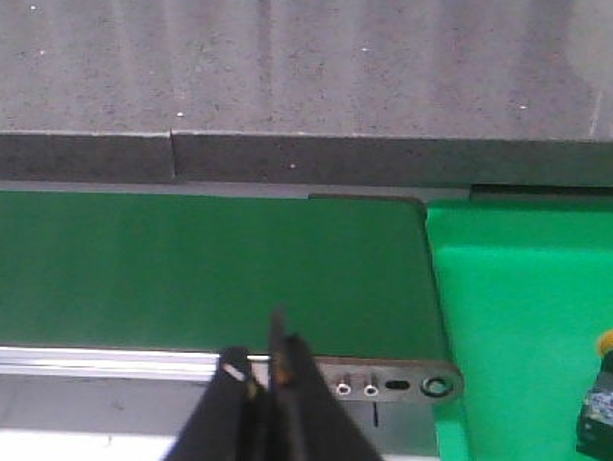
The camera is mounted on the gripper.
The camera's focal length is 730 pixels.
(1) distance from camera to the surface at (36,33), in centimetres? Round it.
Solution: 69 centimetres, roughly.
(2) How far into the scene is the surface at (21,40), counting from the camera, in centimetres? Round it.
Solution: Roughly 68 centimetres from the viewpoint.
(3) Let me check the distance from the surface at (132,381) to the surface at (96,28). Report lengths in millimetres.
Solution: Roughly 435 millimetres.
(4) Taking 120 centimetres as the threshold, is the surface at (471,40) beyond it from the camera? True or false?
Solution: false
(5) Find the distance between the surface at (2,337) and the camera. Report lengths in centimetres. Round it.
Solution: 39 centimetres or so.
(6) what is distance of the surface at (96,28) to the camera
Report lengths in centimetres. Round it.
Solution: Its depth is about 71 centimetres.
